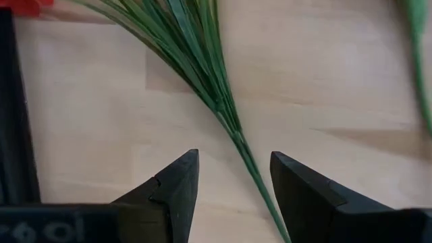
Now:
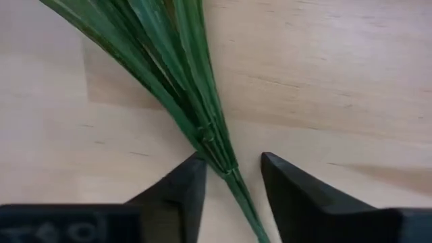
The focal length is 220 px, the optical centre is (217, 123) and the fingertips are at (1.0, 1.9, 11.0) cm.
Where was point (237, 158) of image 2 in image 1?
[241, 124]
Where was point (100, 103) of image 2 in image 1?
[153, 90]
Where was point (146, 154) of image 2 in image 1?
[181, 126]
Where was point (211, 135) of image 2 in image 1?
[223, 105]
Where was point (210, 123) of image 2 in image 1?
[223, 97]
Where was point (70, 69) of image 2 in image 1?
[135, 69]
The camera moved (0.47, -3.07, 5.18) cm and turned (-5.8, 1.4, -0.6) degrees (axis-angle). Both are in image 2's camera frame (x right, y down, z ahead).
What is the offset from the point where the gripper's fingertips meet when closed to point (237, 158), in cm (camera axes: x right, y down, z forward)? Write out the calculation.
Match in image 1: (241, 124)
Lens distortion: small
Corrected for the turn = (241, 124) rotated by (5.8, -1.4, 0.6) degrees = (236, 102)
Disparity in y = 102 − 158 = -56 px
Pixels from centre = 102 − 123 = -21 px
Depth = (focal length × move down − pixels from centre × move ahead) / disparity = (220 × (-3.07) − (-21) × 5.18) / (-56) = (-675.4 − (-108.78)) / (-56) = -566.62 / (-56) = 10.1 cm
Right of the camera = (x − centre x) × depth / focal length = (237 − 217) × 10.1 / 220 = 0.9 cm
Down from the camera = (y − centre y) × depth / focal length = (158 − 123) × 10.1 / 220 = 1.6 cm
From the fingertips = (right, down, depth) − fingertips = (0.9, 1.6, 10.1) − (1.0, 1.9, 11.0) = (-0.1, -0.3, -0.9) cm
Between the fingers? yes
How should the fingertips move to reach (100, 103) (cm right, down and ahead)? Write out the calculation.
Match in image 1: (153, 90)
Lens distortion: small
Corrected for the turn = (153, 90) rotated by (5.8, -1.4, 0.6) degrees = (146, 66)
Disparity in x = 146 − 100 = 46 px
Pixels from centre = 146 − 217 = -71 px
Depth = (focal length × move right − pixels from centre × move ahead) / disparity = (220 × 0.47 − (-71) × 5.18) / 46 = (103.4 − (-367.78)) / 46 = 471.18 / 46 = 10.2 cm
Right of the camera = (x − centre x) × depth / focal length = (100 − 217) × 10.2 / 220 = -5.4 cm
Down from the camera = (y − centre y) × depth / focal length = (103 − 123) × 10.2 / 220 = -0.9 cm
From the fingertips = (right, down, depth) − fingertips = (-5.4, -0.9, 10.2) − (1.0, 1.9, 11.0) = (-6.4, -2.8, -0.8) cm
Between the fingers? no
